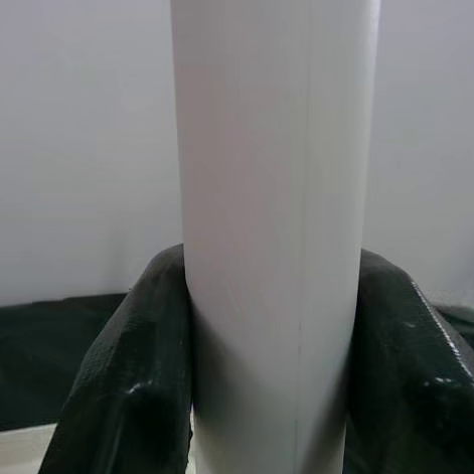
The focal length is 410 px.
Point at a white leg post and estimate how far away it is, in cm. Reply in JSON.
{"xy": [276, 72], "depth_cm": 5.8}
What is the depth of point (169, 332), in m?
0.06
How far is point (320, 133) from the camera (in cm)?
6.0
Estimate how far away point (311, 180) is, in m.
0.06
